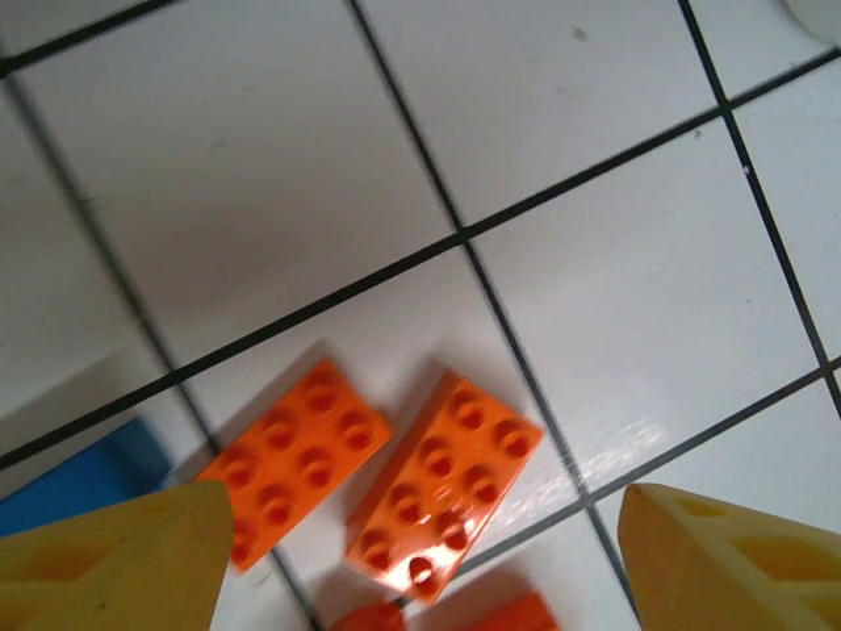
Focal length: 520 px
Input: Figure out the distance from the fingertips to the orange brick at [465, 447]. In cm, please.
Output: 5.9 centimetres.
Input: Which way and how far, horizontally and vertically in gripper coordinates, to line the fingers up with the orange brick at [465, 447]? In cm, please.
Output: Right 1.2 centimetres and down 2.8 centimetres.
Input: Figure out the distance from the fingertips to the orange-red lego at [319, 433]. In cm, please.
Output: 6.9 centimetres.
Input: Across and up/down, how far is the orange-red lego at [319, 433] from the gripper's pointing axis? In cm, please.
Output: Left 3.1 centimetres and down 2.7 centimetres.
